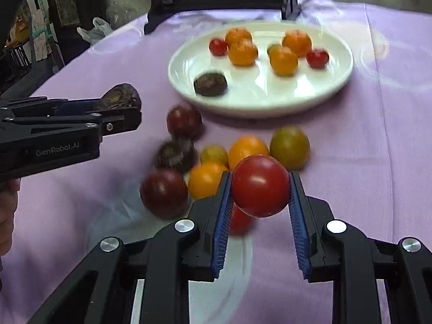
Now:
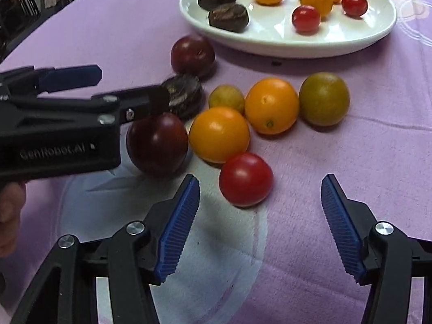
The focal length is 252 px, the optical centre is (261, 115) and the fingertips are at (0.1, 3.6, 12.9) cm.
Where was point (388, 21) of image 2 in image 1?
[345, 70]
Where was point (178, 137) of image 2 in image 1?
[179, 188]
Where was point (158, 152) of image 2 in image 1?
[165, 200]
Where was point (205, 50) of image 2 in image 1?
[194, 116]
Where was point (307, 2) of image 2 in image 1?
[276, 62]
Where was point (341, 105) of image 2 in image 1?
[302, 151]
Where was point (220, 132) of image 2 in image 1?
[211, 182]
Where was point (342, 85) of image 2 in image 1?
[302, 136]
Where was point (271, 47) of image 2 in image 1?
[247, 109]
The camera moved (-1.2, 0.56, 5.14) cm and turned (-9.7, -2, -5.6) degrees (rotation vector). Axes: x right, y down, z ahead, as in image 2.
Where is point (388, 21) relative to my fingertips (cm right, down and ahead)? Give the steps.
Match in image 1: (345, 70)
Lens distortion: too large to triangulate
Depth ~ 22.8 cm
Right of the camera ~ 13.4 cm
Down from the camera ~ -9.9 cm
From the fingertips = (right, down, depth) - fingertips = (13.4, -9.9, 22.8) - (0.1, 3.6, 12.9) = (13.3, -13.5, 9.9) cm
Between the fingers? no
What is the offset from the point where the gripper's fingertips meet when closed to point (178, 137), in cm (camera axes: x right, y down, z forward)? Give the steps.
Match in image 1: (179, 188)
Lens distortion: small
Corrected for the turn = (179, 188) rotated by (9.7, 2, 5.6) degrees = (187, 136)
Disparity in x = 187 - 178 = 9 px, too small to triangulate
Depth ~ 14.5 cm
Right of the camera ~ -5.0 cm
Down from the camera ~ 1.3 cm
From the fingertips = (right, down, depth) - fingertips = (-5.0, 1.3, 14.5) - (0.1, 3.6, 12.9) = (-5.1, -2.3, 1.6) cm
Between the fingers? no
